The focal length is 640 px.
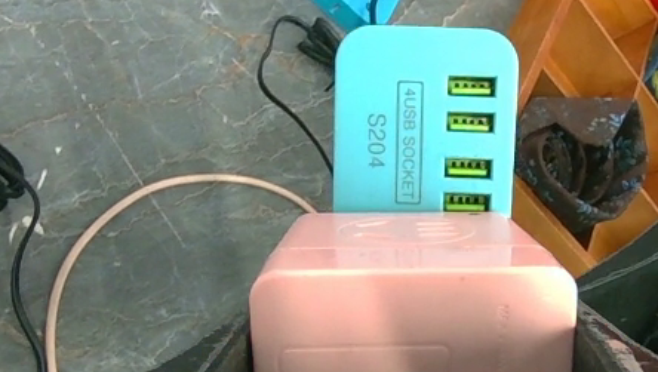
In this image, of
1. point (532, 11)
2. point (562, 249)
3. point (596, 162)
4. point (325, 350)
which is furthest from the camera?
point (532, 11)

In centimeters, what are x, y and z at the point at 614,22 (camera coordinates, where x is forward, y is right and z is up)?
(49.8, 23.0, 13.2)

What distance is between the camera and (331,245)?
13.2 cm

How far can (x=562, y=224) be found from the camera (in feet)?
1.11

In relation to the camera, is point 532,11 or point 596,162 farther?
point 532,11

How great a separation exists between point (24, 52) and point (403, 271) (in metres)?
0.21

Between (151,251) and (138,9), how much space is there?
105 millimetres

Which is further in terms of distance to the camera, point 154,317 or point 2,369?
point 154,317

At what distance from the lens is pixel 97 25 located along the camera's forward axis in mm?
281

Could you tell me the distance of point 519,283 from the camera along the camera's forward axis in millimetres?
108

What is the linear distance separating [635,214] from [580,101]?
0.11m

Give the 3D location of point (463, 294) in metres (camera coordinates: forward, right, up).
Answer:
(0.109, 0.024, -0.019)

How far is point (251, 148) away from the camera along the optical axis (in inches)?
11.97

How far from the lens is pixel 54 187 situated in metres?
0.25

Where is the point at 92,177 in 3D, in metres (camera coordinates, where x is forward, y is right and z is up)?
(0.262, -0.089, 0.003)

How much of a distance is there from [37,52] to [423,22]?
8.60 inches

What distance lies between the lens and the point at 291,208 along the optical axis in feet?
1.00

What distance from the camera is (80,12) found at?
0.916 ft

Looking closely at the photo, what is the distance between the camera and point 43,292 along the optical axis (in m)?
0.24

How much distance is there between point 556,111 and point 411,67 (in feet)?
0.67

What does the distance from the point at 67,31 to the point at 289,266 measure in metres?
0.20

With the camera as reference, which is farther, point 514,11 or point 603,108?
point 514,11

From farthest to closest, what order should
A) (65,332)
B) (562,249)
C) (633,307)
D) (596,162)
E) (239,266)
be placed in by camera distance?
(596,162) → (562,249) → (239,266) → (65,332) → (633,307)
